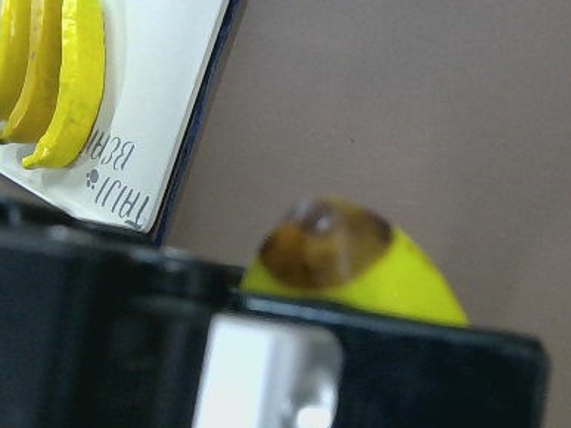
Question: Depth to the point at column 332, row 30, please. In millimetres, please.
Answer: 496 millimetres.

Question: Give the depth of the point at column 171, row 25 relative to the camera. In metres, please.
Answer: 0.611 metres.

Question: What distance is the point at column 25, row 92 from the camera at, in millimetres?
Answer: 686 millimetres.

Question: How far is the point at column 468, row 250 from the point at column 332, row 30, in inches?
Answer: 7.7 inches.

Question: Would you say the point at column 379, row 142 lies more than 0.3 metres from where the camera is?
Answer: Yes.

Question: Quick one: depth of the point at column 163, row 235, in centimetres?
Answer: 57.9 centimetres.

